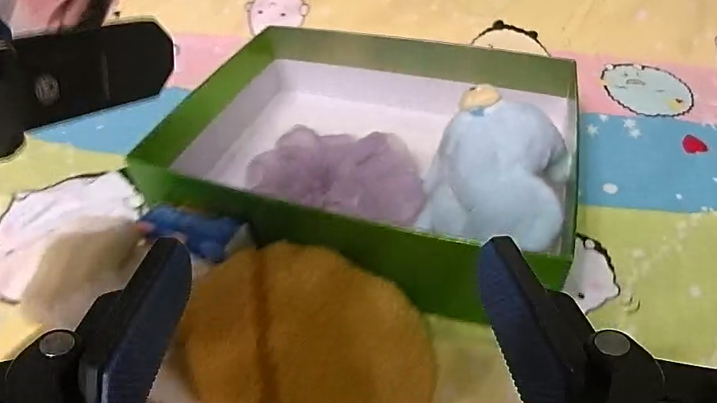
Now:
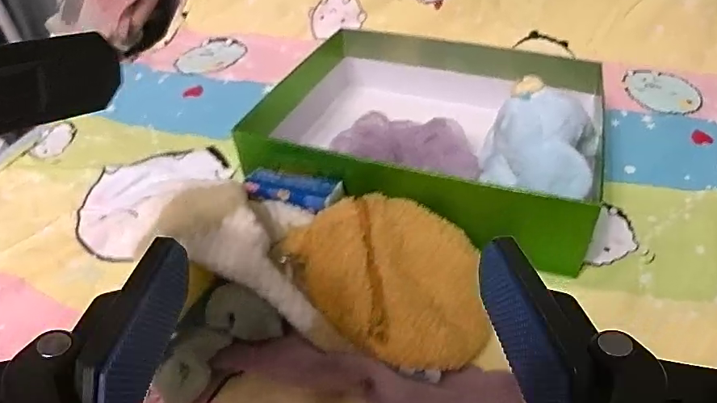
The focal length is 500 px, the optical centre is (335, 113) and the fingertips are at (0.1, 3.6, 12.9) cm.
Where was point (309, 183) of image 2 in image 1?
[208, 225]
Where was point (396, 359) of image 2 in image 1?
out of view
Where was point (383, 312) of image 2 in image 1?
[282, 400]
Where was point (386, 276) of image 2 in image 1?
[292, 352]
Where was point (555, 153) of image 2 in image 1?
[515, 186]
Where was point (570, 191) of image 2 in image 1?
[534, 233]
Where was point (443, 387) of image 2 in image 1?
out of view
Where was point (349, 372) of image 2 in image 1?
out of view
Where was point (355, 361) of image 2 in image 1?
out of view
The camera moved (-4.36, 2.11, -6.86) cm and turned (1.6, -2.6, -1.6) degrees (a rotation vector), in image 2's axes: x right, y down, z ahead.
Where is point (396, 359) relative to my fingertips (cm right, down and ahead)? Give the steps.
Match in image 1: out of view, so can't triangulate
Depth by eye: about 23.5 cm
Right of the camera: about 3.2 cm
Down from the camera: about 12.8 cm
Offset = (right, down, depth) - fingertips = (3.2, 12.8, 23.5) - (0.1, 3.6, 12.9) = (3.1, 9.2, 10.6) cm
Between the fingers? no
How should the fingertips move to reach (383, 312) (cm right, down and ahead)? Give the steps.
Match in image 1: (282, 400)
Lens distortion: too large to triangulate
Depth by eye: about 24.0 cm
Right of the camera: about 2.4 cm
Down from the camera: about 10.2 cm
Offset = (right, down, depth) - fingertips = (2.4, 10.2, 24.0) - (0.1, 3.6, 12.9) = (2.3, 6.6, 11.1) cm
Between the fingers? no
